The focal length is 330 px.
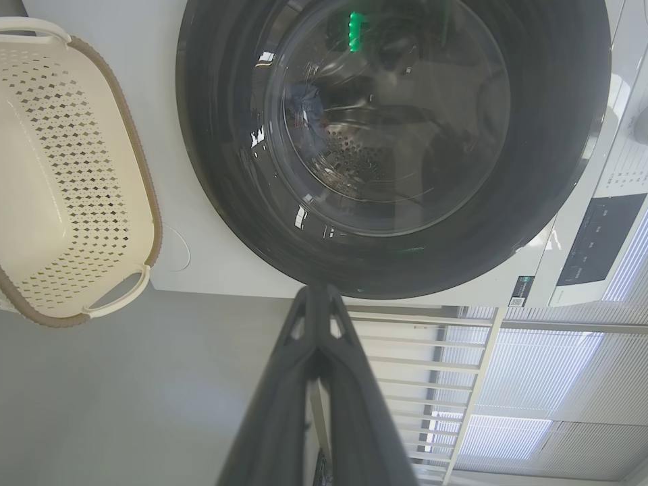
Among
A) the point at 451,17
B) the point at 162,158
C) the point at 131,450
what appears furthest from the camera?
the point at 131,450

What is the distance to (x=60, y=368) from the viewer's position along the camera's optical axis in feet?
1.510

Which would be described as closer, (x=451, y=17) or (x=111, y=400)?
(x=451, y=17)

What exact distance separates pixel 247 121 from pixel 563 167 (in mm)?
359

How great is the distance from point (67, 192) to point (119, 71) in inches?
7.02

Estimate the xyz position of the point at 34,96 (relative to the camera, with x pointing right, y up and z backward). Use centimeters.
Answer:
(-34.8, 17.6, -38.4)

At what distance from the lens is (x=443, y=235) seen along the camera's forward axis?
43.4 cm

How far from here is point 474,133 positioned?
0.393 meters

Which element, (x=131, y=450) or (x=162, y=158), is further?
(x=131, y=450)

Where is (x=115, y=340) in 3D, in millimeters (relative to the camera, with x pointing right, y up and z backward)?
(-353, -166, -560)

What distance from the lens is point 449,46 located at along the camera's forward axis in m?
0.364

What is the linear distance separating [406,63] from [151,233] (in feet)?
1.312

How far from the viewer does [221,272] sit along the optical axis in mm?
565

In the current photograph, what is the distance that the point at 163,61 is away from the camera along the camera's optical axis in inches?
15.09

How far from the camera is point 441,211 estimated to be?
431mm

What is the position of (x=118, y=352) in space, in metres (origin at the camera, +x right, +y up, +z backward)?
(-0.353, -0.190, -0.570)

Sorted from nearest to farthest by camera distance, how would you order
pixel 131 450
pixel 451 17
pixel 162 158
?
pixel 451 17
pixel 162 158
pixel 131 450

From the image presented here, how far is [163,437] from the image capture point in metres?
0.694

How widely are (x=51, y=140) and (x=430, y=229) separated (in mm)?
504

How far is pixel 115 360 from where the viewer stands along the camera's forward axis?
561 millimetres

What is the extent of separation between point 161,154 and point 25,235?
194 mm

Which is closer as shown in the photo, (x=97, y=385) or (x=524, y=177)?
(x=524, y=177)

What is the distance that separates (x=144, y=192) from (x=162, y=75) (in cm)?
15.3
